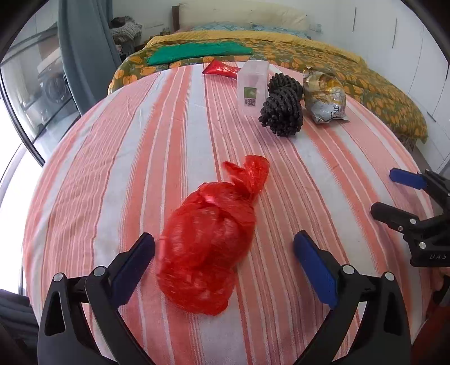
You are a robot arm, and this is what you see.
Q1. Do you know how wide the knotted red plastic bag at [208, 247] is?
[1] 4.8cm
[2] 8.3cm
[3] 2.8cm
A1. 1

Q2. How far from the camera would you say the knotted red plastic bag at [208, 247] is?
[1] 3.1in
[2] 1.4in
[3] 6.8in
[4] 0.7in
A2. 1

